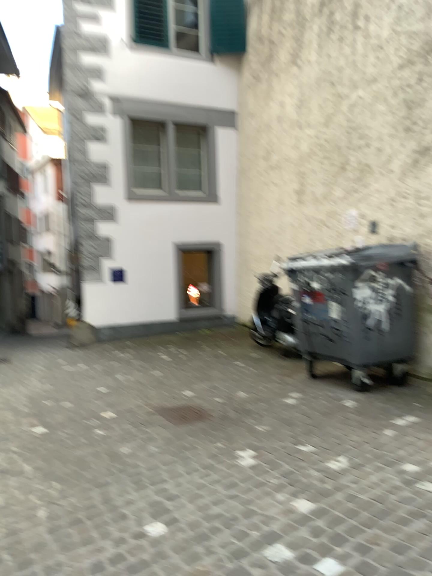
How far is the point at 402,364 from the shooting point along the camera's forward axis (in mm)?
4332

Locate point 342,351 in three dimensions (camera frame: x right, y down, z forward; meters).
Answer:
(1.20, 0.66, 4.52)

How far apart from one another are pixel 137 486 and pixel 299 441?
1.16 meters

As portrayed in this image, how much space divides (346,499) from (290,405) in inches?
68.2

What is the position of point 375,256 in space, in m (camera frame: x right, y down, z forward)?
(1.46, -0.23, 4.32)

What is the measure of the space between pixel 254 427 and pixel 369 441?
90cm

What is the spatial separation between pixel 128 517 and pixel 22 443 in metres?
1.52

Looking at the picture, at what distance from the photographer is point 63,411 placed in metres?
4.36

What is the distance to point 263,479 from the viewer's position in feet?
9.34

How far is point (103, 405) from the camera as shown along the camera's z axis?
4562 millimetres

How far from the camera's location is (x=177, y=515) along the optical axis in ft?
8.28

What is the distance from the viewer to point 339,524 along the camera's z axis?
2291mm

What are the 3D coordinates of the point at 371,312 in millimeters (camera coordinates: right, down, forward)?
(1404, 279, 4285)

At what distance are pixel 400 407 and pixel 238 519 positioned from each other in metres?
2.07

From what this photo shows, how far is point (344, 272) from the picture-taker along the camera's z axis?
172 inches

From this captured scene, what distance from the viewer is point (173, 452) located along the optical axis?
339 centimetres

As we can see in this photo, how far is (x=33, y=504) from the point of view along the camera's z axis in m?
2.87
